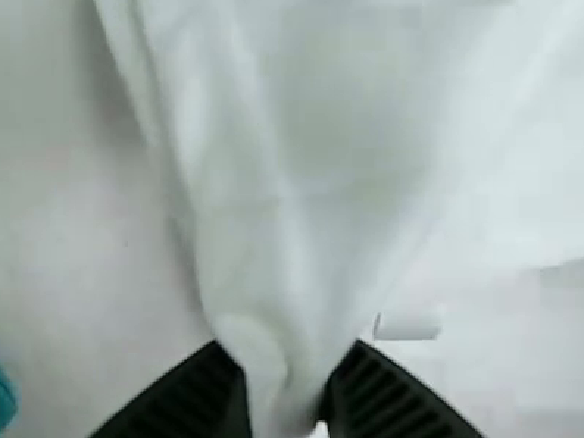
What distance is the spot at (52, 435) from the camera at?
23 cm
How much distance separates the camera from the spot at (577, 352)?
21 cm
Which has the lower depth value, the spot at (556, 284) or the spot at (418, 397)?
the spot at (418, 397)
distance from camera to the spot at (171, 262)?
20 cm
